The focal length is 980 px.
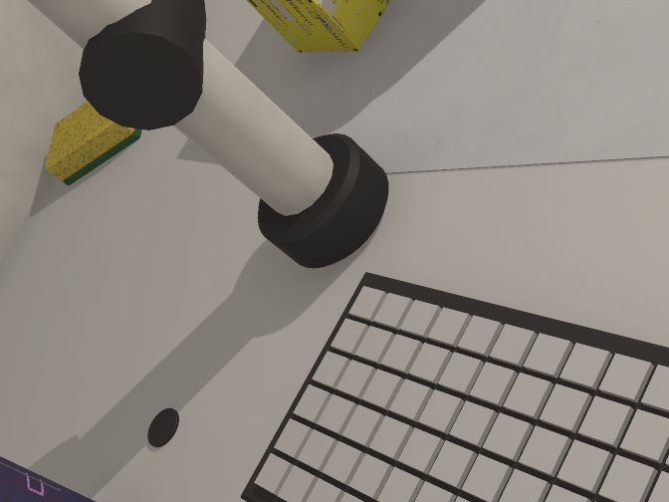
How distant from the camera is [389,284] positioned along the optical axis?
493 millimetres

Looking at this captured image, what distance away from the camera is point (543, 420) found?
15.34 inches

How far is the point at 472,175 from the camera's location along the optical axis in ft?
1.702

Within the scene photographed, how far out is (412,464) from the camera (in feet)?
1.373

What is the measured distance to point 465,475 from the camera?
1.315ft

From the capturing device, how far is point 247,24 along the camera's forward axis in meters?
0.784

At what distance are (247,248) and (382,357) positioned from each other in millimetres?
175

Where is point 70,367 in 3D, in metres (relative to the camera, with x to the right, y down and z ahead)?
(-0.180, 0.079, 0.675)

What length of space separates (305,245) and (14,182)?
414 millimetres

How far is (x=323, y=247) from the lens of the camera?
0.535 m

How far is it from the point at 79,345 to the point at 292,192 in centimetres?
24.0

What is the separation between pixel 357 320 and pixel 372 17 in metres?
0.251

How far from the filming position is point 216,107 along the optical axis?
484mm

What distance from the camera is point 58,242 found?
78.9 cm

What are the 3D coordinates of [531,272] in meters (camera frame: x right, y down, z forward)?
(0.092, 0.010, 0.457)

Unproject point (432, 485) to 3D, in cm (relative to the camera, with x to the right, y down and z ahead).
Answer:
(4.1, 9.7, 40.6)

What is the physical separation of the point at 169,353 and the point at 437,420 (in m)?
0.236

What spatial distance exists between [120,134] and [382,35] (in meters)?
0.254
